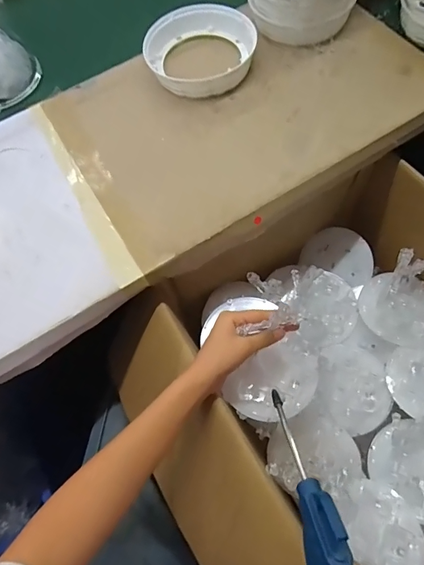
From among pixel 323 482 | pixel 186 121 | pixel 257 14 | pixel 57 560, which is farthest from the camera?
pixel 257 14

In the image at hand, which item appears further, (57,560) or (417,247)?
(417,247)

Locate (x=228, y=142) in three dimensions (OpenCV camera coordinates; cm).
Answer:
(2.2, -18.0, 52.1)

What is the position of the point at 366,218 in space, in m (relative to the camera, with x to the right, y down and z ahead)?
(0.267, -0.110, 0.691)

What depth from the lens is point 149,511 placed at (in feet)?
1.780

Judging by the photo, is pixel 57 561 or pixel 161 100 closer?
pixel 57 561

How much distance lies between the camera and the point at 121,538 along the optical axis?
0.522 metres

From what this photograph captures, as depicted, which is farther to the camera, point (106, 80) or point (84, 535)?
point (106, 80)

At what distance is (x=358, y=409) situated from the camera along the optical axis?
22.87 inches

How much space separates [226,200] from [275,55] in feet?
0.859

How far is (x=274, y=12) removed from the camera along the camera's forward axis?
57.2 cm

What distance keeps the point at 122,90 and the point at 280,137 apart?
23.6cm

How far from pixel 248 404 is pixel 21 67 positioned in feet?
1.871

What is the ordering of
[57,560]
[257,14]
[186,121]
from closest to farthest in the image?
1. [57,560]
2. [186,121]
3. [257,14]

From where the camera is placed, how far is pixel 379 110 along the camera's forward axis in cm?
52.2

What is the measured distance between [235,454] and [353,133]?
41.5 centimetres

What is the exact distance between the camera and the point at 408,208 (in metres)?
0.592

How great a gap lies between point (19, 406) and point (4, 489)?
5.43 inches

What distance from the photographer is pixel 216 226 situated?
0.478m

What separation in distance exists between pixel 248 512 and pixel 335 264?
1.393 feet

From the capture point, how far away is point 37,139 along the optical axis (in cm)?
56.5

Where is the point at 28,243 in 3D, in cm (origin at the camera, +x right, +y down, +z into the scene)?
(-22.3, -4.7, 49.3)

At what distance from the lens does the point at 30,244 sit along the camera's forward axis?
0.493m
